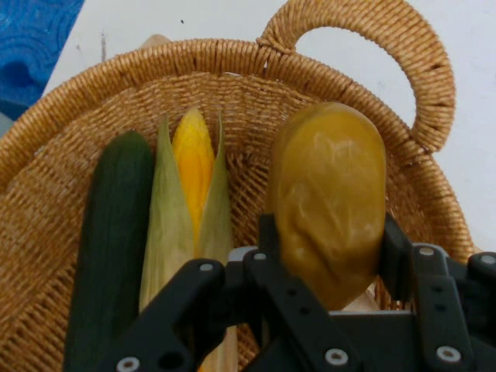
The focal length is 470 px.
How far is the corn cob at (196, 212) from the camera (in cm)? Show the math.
Real size ≈ 4.3 cm
Edges: (151, 207), (229, 216)
Size in pixels = sqrt((229 - 151)^2 + (216 - 207)^2) = 79 px
Depth = focal length * real size / size in pixels = 470 * 4.3 / 79 = 25.6 cm
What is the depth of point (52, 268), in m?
0.29
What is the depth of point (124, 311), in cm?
24.7
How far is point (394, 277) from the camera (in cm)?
16.2
